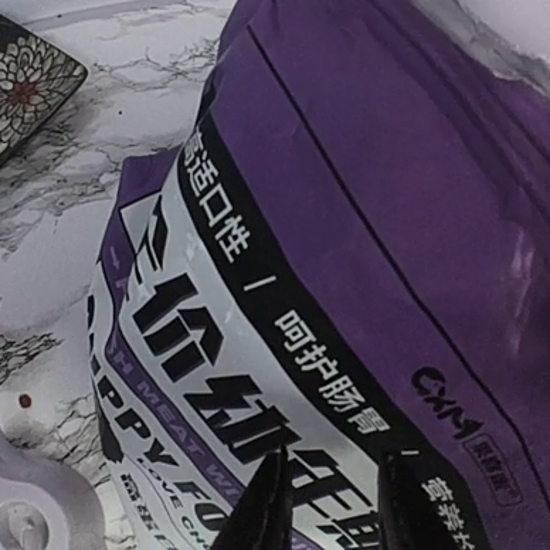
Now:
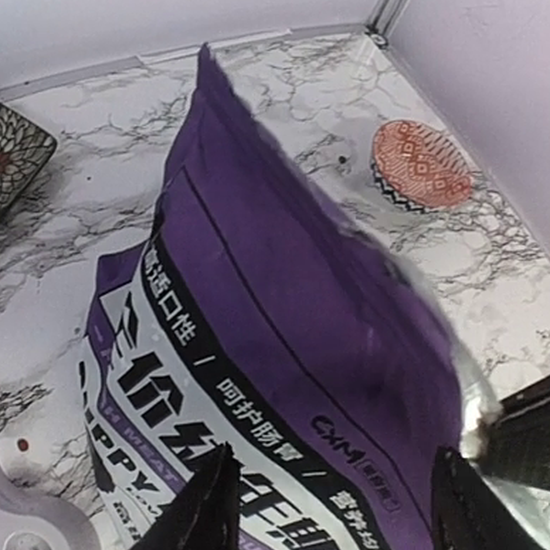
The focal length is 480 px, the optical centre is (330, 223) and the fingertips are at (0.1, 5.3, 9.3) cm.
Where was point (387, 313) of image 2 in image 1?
out of view
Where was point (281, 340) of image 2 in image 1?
[381, 251]
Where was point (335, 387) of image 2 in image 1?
[455, 323]
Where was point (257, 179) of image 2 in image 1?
[354, 28]
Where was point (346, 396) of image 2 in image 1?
[471, 337]
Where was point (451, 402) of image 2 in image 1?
out of view
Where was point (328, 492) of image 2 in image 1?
[416, 478]
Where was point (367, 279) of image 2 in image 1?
[530, 148]
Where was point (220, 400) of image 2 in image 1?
[278, 343]
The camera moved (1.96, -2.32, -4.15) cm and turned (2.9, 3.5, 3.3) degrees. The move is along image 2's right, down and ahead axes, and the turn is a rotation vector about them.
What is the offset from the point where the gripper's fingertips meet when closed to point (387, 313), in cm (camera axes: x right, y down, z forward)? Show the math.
Match in image 1: out of view, so can't triangulate
Estimated depth ≈ 11.4 cm
Right of the camera = (x - centre x) · depth / focal length = (387 - 330) · 11.4 / 480 = 1.4 cm
Down from the camera = (y - centre y) · depth / focal length = (313 - 223) · 11.4 / 480 = 2.1 cm
From the fingertips = (right, down, depth) - fingertips = (1.4, 2.1, 11.4) - (0.1, 5.3, 9.3) = (1.3, -3.2, 2.1) cm
Between the fingers? no
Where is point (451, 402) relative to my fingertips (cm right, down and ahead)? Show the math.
Match in image 1: out of view, so can't triangulate
Estimated depth ≈ 10.2 cm
Right of the camera ≈ 2.8 cm
Down from the camera ≈ 4.1 cm
From the fingertips = (right, down, depth) - fingertips = (2.8, 4.1, 10.2) - (0.1, 5.3, 9.3) = (2.7, -1.2, 0.9) cm
Between the fingers? maybe
